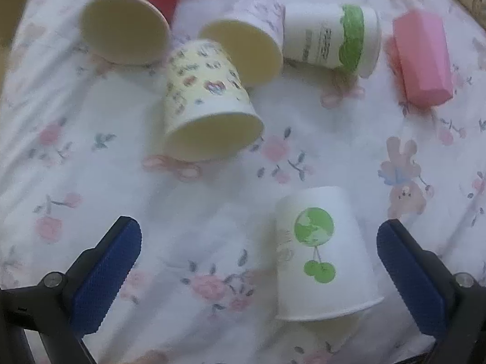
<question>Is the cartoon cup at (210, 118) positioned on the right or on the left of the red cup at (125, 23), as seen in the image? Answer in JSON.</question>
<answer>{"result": "right"}</answer>
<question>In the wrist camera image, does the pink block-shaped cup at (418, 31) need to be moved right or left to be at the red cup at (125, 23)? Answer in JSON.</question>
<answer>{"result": "left"}</answer>
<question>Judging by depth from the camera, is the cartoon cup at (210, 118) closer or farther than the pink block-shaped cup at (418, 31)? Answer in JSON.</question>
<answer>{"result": "closer"}</answer>
